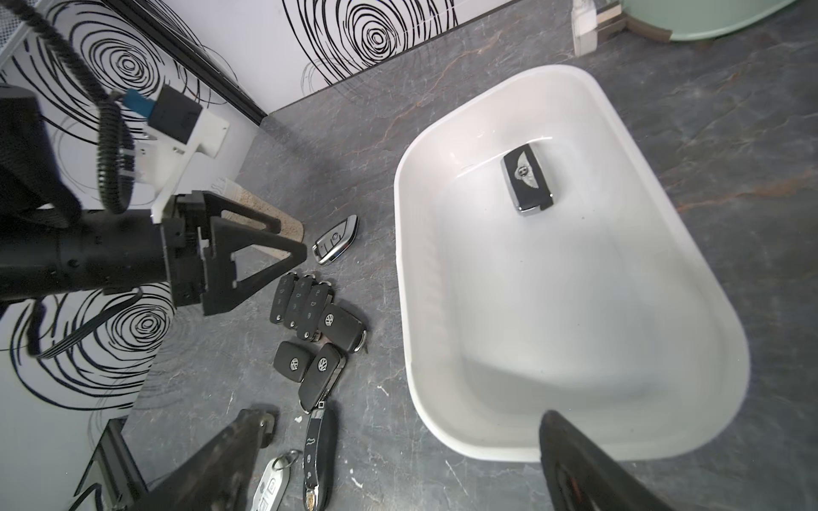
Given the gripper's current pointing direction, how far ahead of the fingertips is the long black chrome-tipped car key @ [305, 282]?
Still 0.254 meters.
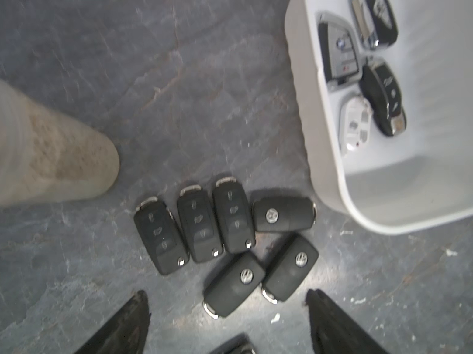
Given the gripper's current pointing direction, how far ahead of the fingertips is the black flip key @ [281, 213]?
Still 0.106 meters.
